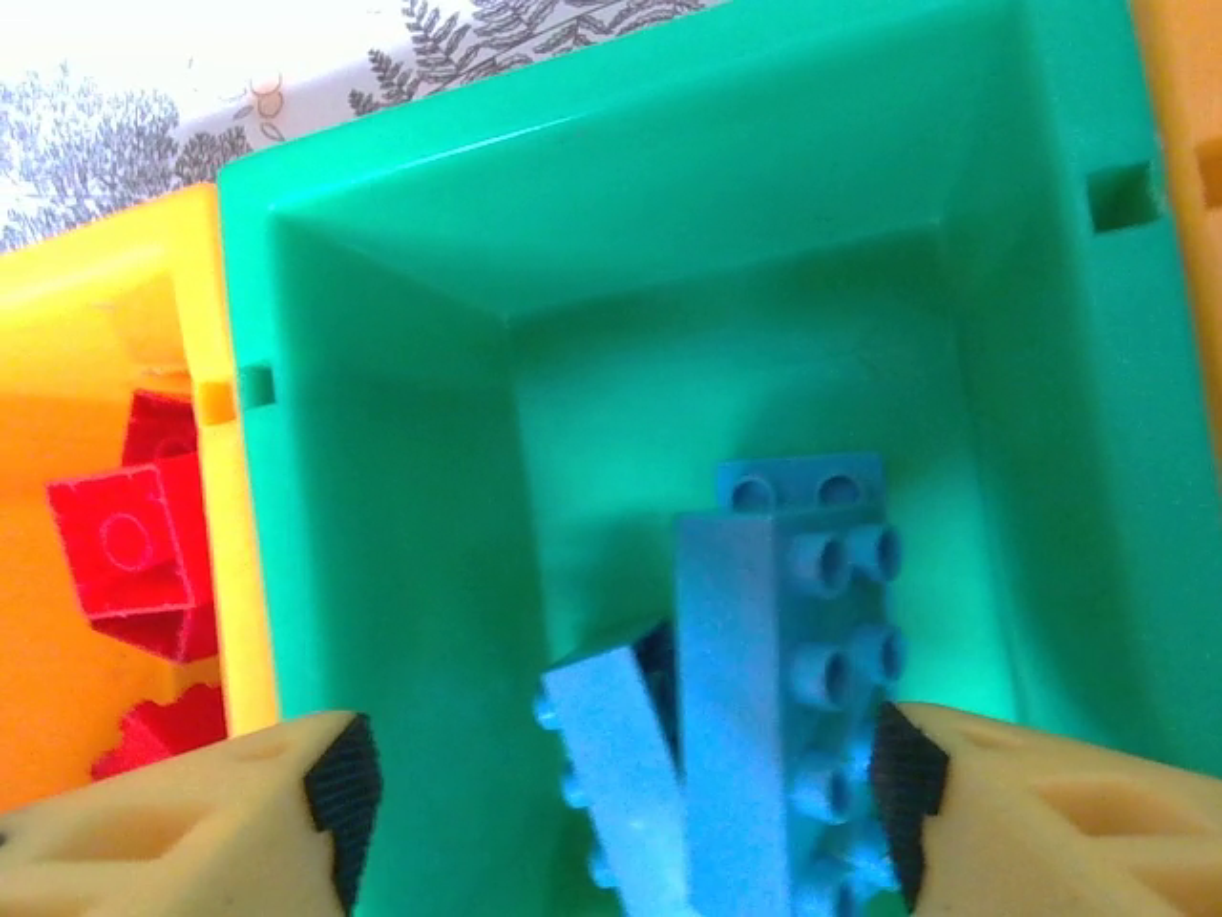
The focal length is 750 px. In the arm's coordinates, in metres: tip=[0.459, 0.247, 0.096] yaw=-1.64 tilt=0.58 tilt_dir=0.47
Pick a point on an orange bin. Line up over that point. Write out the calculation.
Orange bin: at (111, 306)
Spot straight below the gripper: (681, 685)
Error right in the image ≈ -0.100 m
Error up in the image ≈ 0.067 m
Image right, in the arm's axes = (cos(yaw), sin(yaw)) = (cos(-1.64), sin(-1.64)) = (-0.069, -0.998)
Image up, in the arm's axes = (-sin(yaw), cos(yaw)) = (0.998, -0.069)
Move = error right × image right + error up × image up = -0.100 × (-0.069, -0.998) + 0.067 × (0.998, -0.069) = (0.074, 0.095) m
Target = tip + move = (0.459, 0.247) + (0.074, 0.095) = (0.533, 0.342) m
Length of the move = √(0.074² + 0.095²) = 0.120 m
Lined up before the move (within 0.02 m)? 0.120 ≥ 0.02, so no
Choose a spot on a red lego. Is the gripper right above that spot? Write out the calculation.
Red lego: at (134, 530)
Spot straight below the gripper: (681, 685)
Error right in the image ≈ -0.123 m
Error up in the image ≈ 0.026 m
Image right, in the arm's axes = (cos(yaw), sin(yaw)) = (cos(-1.64), sin(-1.64)) = (-0.069, -0.998)
Image up, in the arm's axes = (-sin(yaw), cos(yaw)) = (0.998, -0.069)
Move = error right × image right + error up × image up = -0.123 × (-0.069, -0.998) + 0.026 × (0.998, -0.069) = (0.034, 0.121) m
Target = tip + move = (0.459, 0.247) + (0.034, 0.121) = (0.493, 0.368) m
Length of the move = √(0.034² + 0.121²) = 0.126 m
Lined up (within 0.02 m)? 0.126 ≥ 0.02, so no
